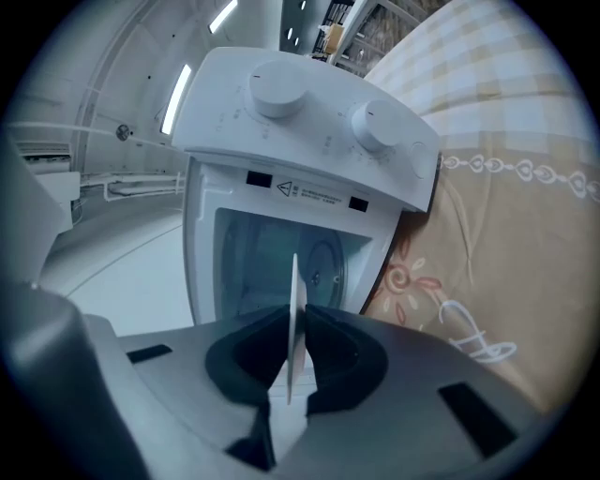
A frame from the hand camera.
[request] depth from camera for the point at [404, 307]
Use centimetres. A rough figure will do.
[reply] Around 14 centimetres.
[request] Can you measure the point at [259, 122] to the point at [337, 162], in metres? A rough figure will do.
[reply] Around 0.06 metres.
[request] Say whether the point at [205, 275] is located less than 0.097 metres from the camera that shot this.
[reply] No.
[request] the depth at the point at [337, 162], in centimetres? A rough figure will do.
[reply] Around 10 centimetres.
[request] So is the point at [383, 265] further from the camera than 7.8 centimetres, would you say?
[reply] Yes.
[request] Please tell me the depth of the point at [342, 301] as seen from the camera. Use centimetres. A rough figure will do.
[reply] Around 20 centimetres.
